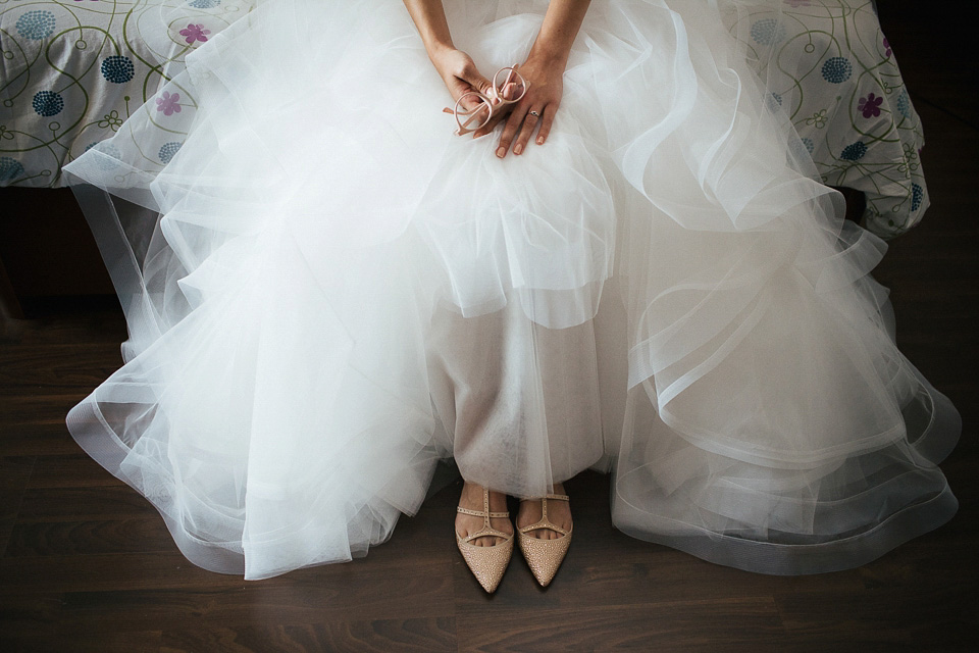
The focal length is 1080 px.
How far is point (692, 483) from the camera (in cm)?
179.5
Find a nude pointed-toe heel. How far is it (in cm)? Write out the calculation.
Position in the image: (485, 555)
Endpoints: (482, 489), (491, 593)
Size in pixels = sqrt((491 - 482)**2 + (593 - 489)**2) = 104 px
Real size ~ 17.0 cm
Depth = focal length * real size / size in pixels = 1080 * 17.0 / 104 = 176.5 cm
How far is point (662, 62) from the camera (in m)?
1.684
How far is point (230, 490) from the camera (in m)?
1.770
